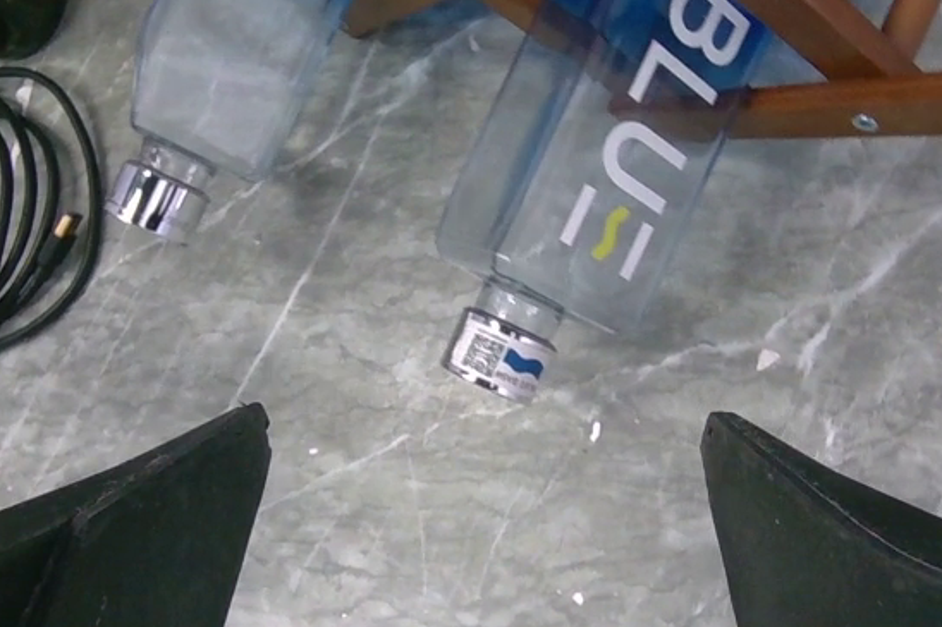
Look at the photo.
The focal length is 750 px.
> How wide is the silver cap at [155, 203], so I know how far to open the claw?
Something like 2 cm.
